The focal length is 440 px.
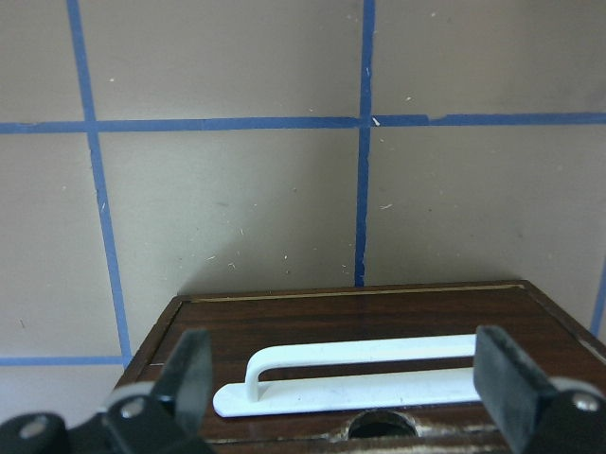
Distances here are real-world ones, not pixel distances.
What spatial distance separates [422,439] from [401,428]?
15 mm

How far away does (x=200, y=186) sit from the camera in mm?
404

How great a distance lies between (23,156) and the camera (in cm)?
39.6

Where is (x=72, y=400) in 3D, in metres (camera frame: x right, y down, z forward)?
(-0.256, 0.188, 0.473)

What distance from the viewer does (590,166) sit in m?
0.400

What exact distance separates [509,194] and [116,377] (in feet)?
1.428

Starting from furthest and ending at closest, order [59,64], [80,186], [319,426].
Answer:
[80,186] > [59,64] > [319,426]

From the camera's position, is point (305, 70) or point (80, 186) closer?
point (305, 70)

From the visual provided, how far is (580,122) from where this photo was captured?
388 millimetres

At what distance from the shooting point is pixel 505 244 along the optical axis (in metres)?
0.422

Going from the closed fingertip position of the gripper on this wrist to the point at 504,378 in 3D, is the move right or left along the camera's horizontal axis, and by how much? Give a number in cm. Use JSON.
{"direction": "right", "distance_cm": 4.1}

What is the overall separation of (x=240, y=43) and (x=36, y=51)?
0.171m

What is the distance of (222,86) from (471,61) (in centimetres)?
21.2

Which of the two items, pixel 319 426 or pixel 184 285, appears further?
pixel 184 285

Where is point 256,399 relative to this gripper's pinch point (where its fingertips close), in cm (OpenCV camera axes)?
(-4.5, 6.8, 11.1)

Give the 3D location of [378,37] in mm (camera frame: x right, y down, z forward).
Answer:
(56, -156, 366)

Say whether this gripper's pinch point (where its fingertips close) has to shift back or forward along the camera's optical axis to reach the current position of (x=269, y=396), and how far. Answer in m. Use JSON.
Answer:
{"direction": "forward", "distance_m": 0.117}

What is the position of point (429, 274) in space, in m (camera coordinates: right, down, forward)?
(0.116, 0.048, 0.432)

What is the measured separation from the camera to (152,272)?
1.410ft

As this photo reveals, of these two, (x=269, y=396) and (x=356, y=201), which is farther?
(x=356, y=201)

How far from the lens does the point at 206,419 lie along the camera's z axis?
0.268 meters

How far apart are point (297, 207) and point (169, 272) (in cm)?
14.2

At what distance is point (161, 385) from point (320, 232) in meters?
0.314

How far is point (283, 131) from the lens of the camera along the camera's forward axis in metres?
0.390

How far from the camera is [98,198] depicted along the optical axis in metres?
0.407

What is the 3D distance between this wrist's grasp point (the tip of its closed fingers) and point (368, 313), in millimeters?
234

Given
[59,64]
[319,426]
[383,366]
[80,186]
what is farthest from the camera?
[80,186]
